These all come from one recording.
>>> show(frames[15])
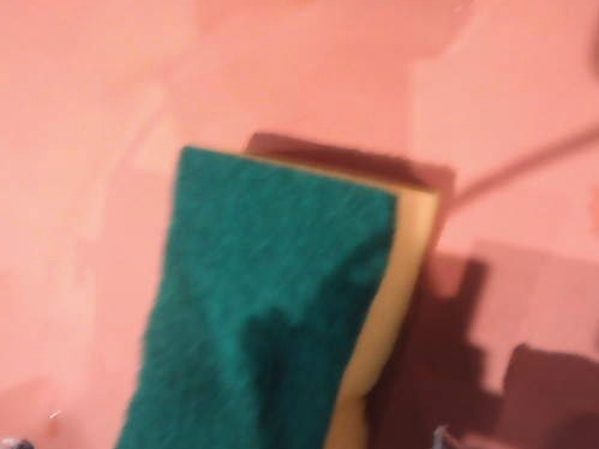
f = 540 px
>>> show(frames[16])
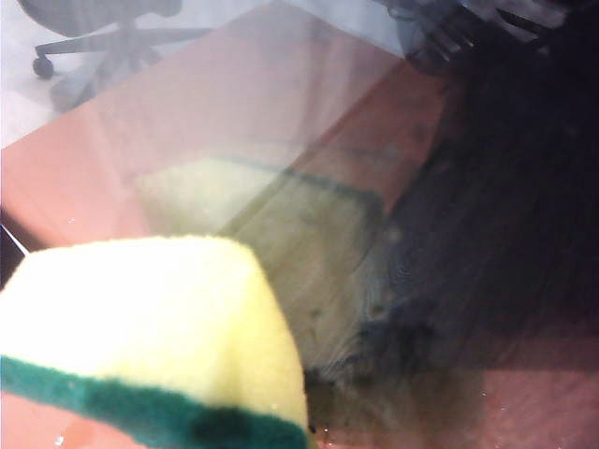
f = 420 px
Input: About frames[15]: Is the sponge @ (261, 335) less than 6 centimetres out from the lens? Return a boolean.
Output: false
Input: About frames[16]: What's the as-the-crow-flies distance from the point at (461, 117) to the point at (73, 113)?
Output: The estimated distance from the point at (73, 113) to the point at (461, 117) is 43.2 centimetres.
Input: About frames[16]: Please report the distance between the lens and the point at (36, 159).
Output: The point at (36, 159) has a depth from the camera of 40.6 centimetres.
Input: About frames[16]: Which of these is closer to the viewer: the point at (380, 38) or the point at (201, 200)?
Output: Looking at the point at (380, 38) and the point at (201, 200), what sits nearer the lens is the point at (201, 200).
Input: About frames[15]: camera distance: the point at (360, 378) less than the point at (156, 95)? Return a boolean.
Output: true
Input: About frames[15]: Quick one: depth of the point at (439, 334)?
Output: Seen from the camera, the point at (439, 334) lies at a depth of 14.3 centimetres.
